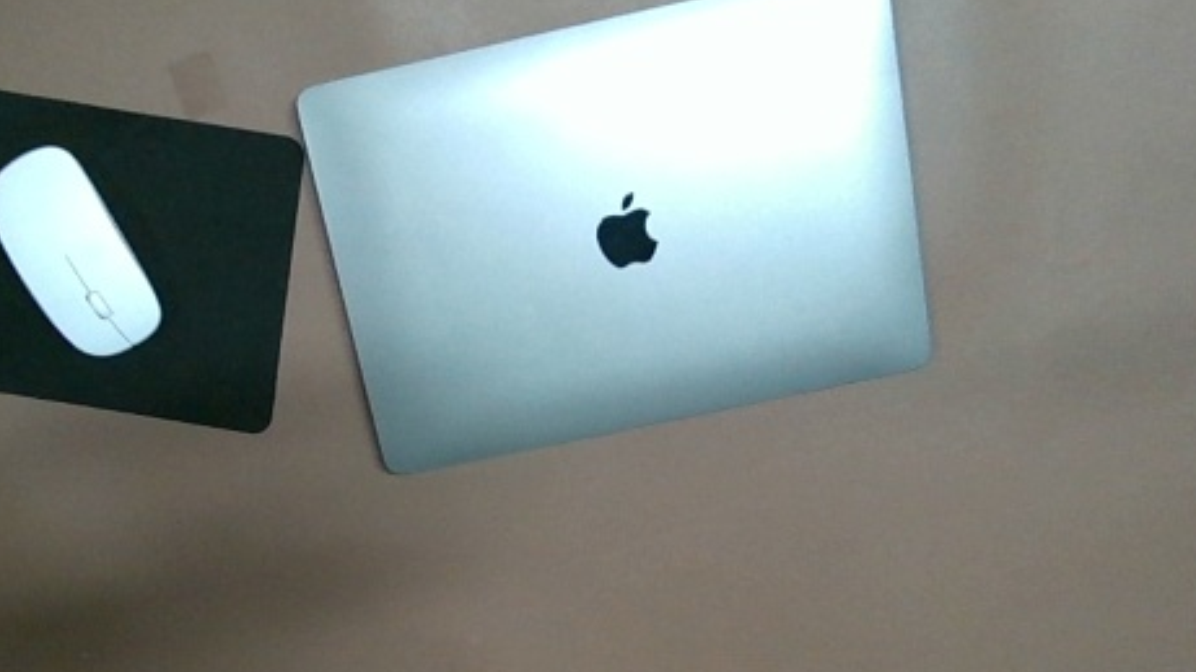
With x set to the silver laptop's center column, would img[:, x:] contain the mouse's center? No
Is the arm less likely to bump nearby things while moving the silver laptop than while moving the mouse? No
When pixel columns are numbered from the left, which object has the smaller column index, the mouse or the silver laptop? The mouse
